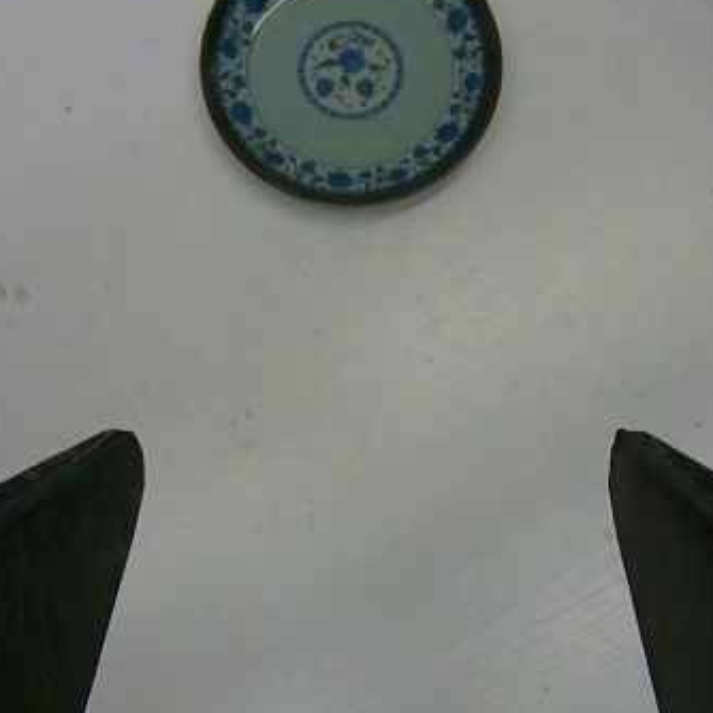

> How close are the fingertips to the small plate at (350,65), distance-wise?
323 mm.
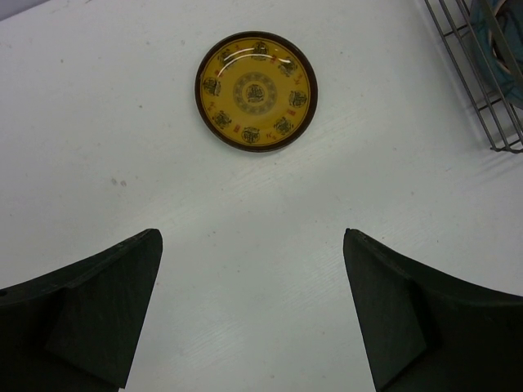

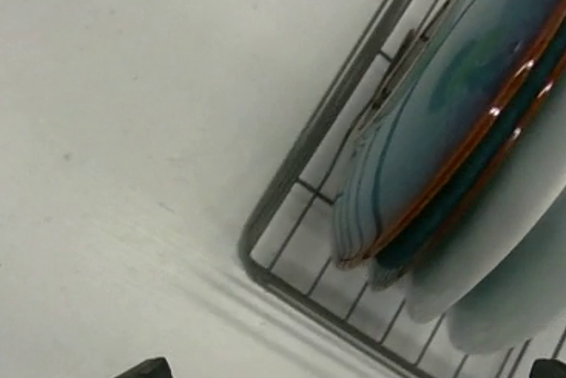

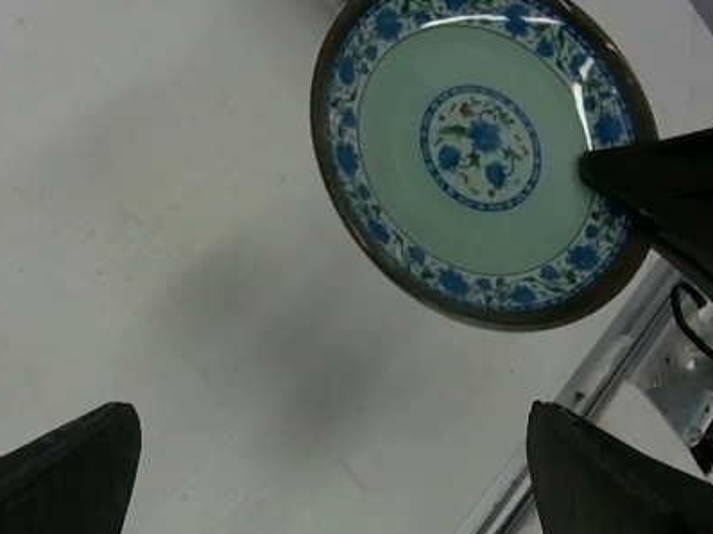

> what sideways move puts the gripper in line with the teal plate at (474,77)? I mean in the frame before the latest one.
48 mm to the right.
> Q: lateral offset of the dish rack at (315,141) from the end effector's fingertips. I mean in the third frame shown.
24 mm to the left.
